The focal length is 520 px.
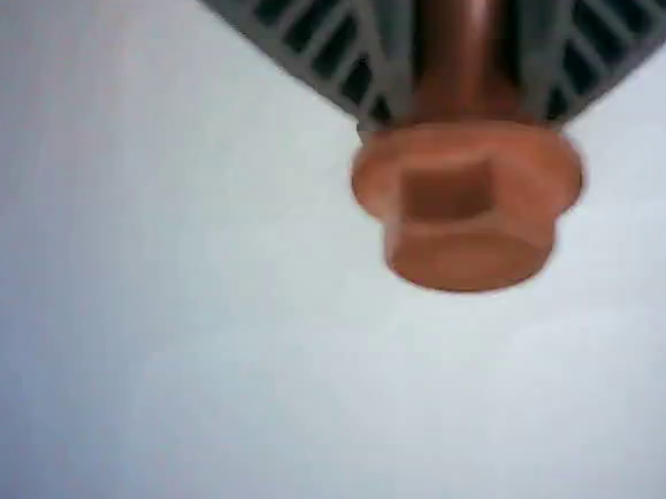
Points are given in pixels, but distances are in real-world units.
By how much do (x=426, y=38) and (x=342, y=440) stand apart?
8.08 inches

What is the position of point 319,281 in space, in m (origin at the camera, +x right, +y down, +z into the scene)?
(-0.006, 0.014, 0.226)

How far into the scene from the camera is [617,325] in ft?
0.756

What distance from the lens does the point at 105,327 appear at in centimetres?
23.1

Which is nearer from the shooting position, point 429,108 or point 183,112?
point 429,108

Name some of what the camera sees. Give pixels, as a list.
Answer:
- bolt (466, 201)

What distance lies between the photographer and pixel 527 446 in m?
0.244

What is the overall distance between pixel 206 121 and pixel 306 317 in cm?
9.3

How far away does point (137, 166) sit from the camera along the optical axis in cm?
21.3

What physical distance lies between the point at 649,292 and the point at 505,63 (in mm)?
193

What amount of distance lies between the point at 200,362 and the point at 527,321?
14.6 cm

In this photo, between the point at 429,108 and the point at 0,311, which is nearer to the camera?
the point at 429,108

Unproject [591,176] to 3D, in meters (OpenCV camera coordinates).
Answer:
(0.107, -0.030, 0.216)

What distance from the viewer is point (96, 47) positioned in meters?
0.201

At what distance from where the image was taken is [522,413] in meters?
0.240

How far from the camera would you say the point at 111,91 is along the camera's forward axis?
0.204m

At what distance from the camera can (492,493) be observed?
249 millimetres
